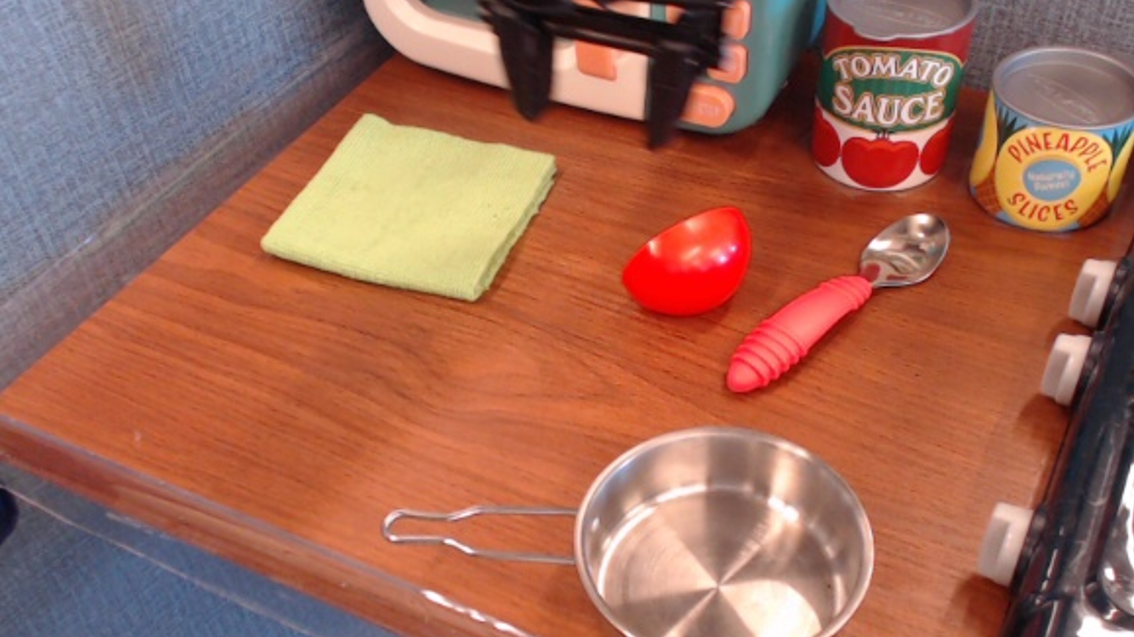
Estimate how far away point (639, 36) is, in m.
0.450
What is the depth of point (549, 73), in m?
0.492
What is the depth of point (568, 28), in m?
0.459
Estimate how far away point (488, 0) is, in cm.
46.3
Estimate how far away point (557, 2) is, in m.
0.461
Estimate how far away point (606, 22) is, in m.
0.452
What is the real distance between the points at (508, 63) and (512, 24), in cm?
1.8
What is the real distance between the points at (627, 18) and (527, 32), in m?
0.039
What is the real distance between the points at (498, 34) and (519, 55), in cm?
1.1
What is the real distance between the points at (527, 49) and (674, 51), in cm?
6.2
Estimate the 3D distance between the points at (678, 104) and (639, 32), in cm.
3.1
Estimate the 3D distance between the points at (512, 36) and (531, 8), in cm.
1.3
